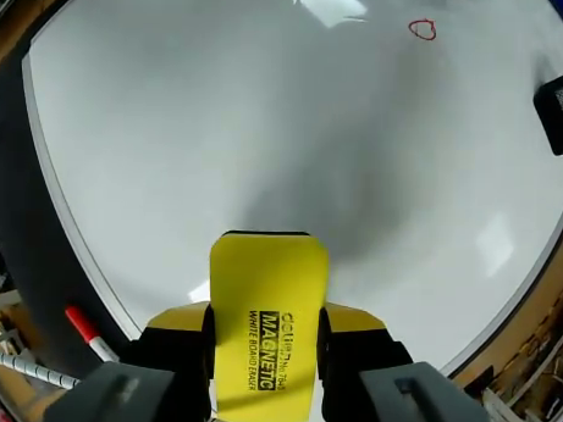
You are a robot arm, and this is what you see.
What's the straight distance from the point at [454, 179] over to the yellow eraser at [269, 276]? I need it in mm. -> Roughly 156 mm.
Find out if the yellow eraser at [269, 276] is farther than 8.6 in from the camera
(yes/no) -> no
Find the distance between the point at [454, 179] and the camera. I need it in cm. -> About 16.1 cm from the camera.
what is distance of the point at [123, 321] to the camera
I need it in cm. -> Its depth is about 16.6 cm.
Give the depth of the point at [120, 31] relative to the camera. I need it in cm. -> 15.7 cm, roughly.
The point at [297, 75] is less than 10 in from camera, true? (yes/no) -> yes
